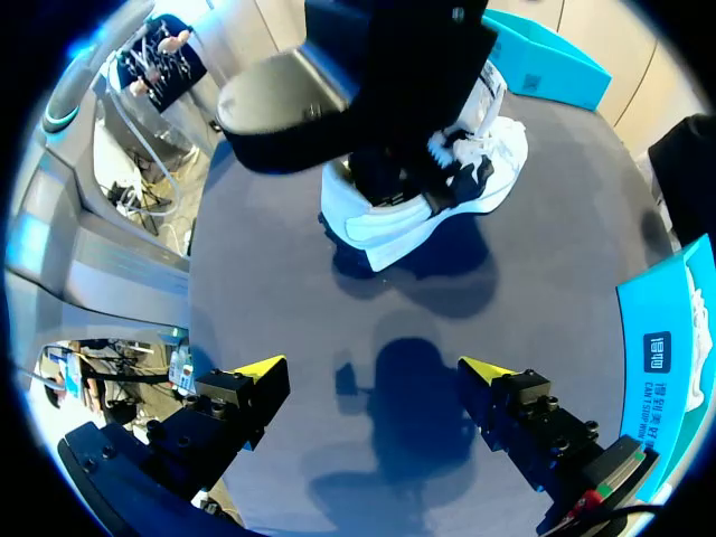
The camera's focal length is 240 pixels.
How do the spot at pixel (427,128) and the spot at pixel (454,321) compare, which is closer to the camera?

The spot at pixel (427,128)

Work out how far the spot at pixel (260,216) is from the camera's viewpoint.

Approx. 30.2 centimetres

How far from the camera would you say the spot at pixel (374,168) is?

Approx. 14.9 centimetres

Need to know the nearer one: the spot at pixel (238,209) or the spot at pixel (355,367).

The spot at pixel (355,367)

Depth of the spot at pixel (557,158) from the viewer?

Approx. 26.1 centimetres

